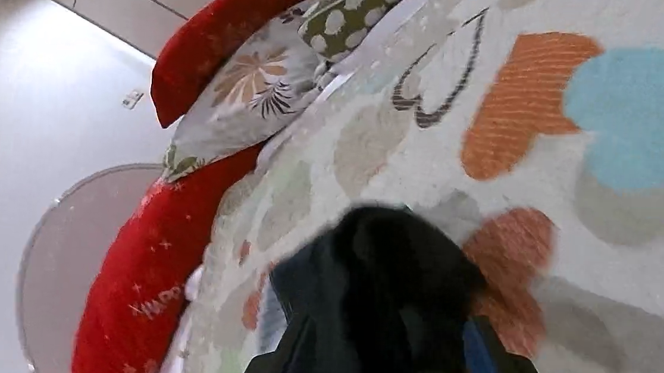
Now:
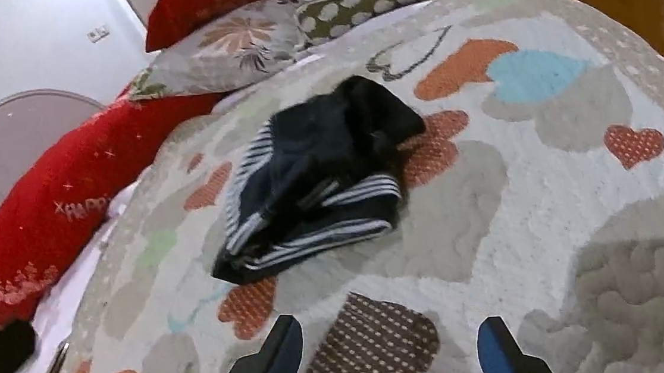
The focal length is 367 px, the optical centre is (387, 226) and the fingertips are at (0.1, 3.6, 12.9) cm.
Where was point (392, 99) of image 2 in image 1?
[417, 231]
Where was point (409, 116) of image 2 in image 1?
[450, 260]
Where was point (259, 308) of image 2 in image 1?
out of view
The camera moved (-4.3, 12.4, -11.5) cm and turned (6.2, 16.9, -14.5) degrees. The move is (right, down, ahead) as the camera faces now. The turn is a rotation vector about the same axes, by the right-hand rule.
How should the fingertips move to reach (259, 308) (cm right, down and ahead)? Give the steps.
Same point in image 1: out of view, so can't triangulate
Depth by eye ≈ 25.3 cm
Right of the camera ≈ -9.5 cm
Down from the camera ≈ 6.0 cm
From the fingertips = (right, down, depth) − fingertips = (-9.5, 6.0, 25.3) − (0.1, 3.6, 12.9) = (-9.6, 2.4, 12.4) cm
Between the fingers? no
